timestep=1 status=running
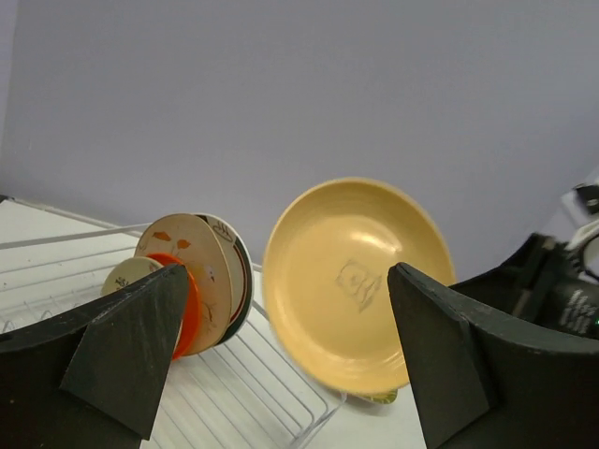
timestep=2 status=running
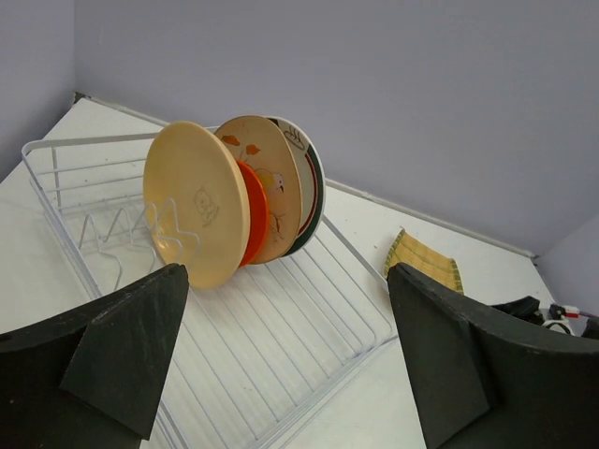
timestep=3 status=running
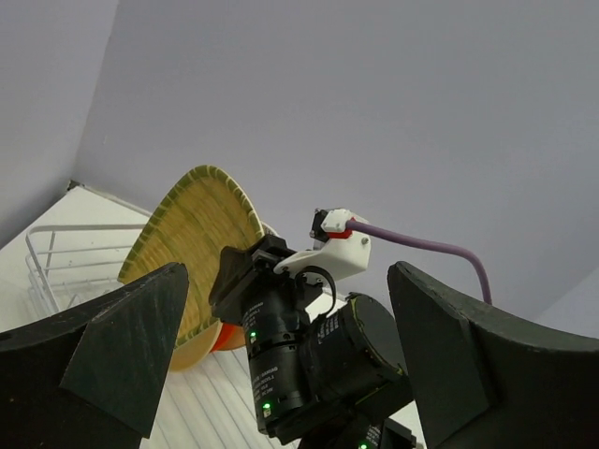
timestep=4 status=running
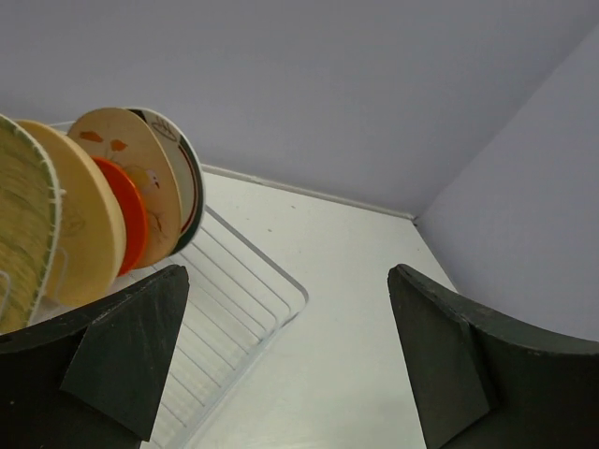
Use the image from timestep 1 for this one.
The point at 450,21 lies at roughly 63.5 cm from the camera.
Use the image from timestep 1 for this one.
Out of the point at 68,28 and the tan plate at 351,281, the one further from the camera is the point at 68,28.
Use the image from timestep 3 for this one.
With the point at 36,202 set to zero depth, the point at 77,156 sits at 9.6 cm.
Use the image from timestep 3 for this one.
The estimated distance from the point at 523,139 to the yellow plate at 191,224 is 66.7 cm.
